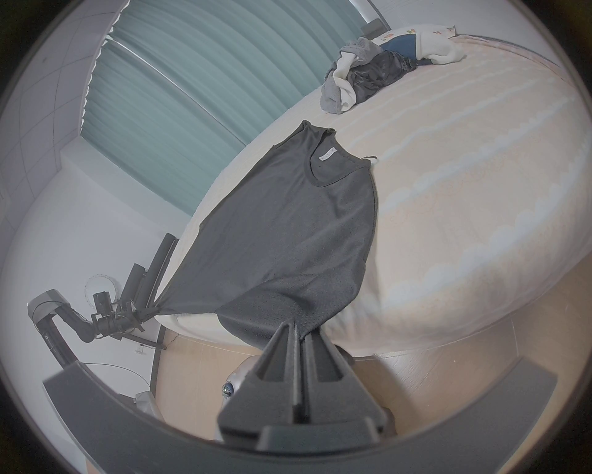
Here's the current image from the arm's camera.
(1) please estimate depth for the spot at pixel column 248, row 104
Measure in m.
Solution: 1.23 m
(2) Give me the direct distance from the spot at pixel column 248, row 104 to the spot at pixel column 208, row 169. Measure in m.
Solution: 0.94 m
(3) Let me know the depth of the spot at pixel column 258, row 219. Measure in m.
Solution: 0.27 m
